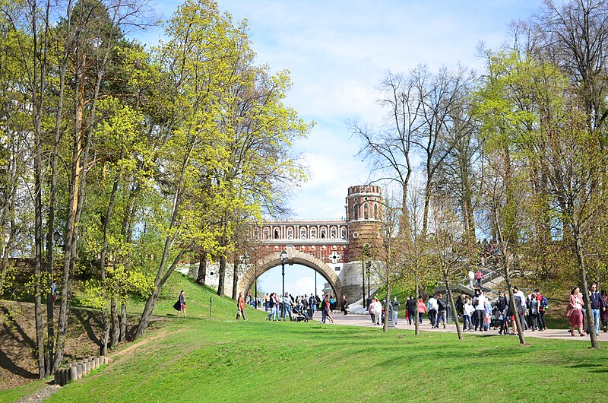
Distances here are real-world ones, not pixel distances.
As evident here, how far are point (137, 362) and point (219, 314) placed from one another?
12947 millimetres

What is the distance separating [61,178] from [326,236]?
3558 centimetres

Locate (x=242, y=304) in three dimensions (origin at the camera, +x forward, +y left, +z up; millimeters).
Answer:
(32781, 2865, -4764)

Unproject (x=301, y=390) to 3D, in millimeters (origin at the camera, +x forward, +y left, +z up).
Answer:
(14656, 55, -3906)

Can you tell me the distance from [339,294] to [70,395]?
3991 centimetres

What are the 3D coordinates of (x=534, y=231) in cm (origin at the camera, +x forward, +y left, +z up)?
(2441, -794, -103)

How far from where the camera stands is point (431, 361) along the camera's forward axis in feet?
46.2

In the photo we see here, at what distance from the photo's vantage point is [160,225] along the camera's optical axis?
25.4m

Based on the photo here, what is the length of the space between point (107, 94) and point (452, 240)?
14.5m

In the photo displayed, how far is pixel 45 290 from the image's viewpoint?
78.0ft

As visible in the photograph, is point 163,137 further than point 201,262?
No

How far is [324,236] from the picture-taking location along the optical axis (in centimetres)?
6031

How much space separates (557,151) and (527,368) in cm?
505

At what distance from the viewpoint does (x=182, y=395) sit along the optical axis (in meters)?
17.8

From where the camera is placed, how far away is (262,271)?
6056 cm

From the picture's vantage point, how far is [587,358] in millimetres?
12523

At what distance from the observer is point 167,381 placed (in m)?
19.7

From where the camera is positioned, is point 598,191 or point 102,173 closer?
point 598,191

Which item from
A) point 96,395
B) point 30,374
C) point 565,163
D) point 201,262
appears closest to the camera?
point 565,163

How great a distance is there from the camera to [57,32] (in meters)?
25.5

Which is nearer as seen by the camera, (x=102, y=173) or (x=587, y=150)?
(x=587, y=150)

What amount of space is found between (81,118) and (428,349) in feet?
52.8

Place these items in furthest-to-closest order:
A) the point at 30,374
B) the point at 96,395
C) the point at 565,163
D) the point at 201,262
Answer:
the point at 201,262 > the point at 30,374 > the point at 96,395 > the point at 565,163
